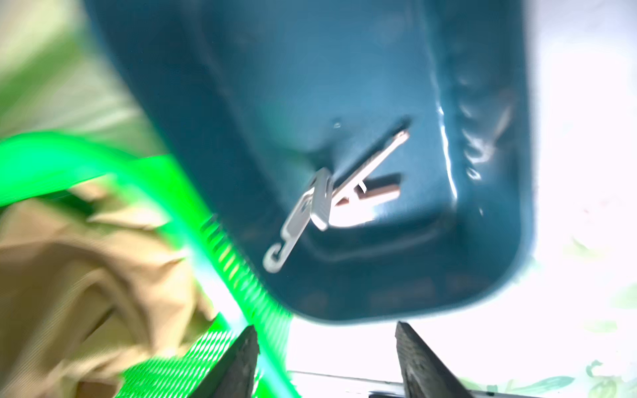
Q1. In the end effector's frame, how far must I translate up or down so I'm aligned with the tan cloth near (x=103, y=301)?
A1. Down 8.9 centimeters.

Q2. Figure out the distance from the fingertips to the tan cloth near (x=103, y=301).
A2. Approximately 25.3 centimeters.

